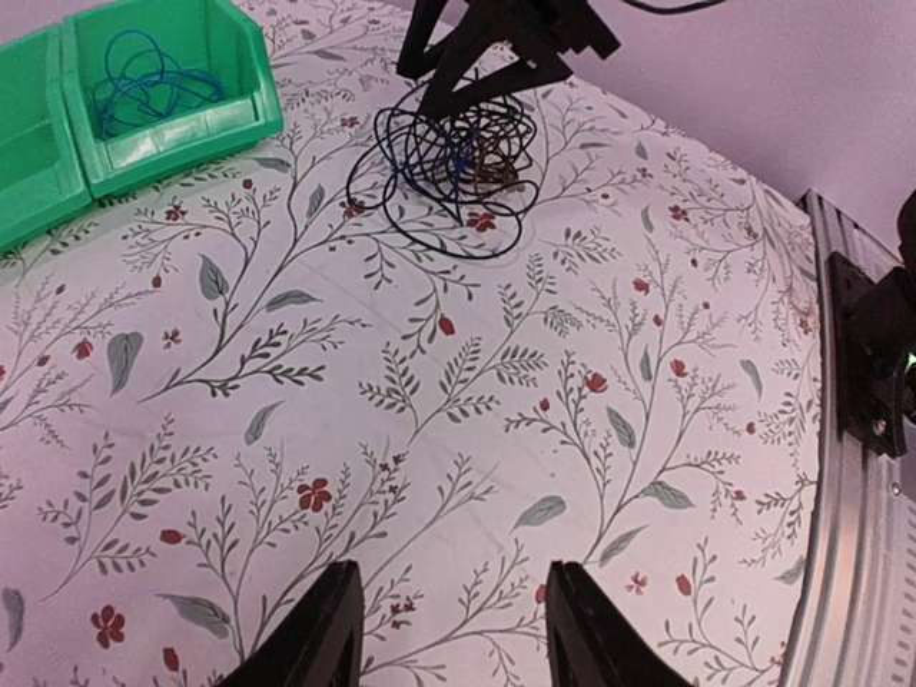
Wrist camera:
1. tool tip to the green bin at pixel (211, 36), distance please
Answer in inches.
About 15.4 inches straight-line.
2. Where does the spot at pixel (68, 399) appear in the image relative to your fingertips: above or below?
In the image, the spot at pixel (68, 399) is above the fingertips.
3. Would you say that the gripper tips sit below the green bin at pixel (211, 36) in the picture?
Yes.
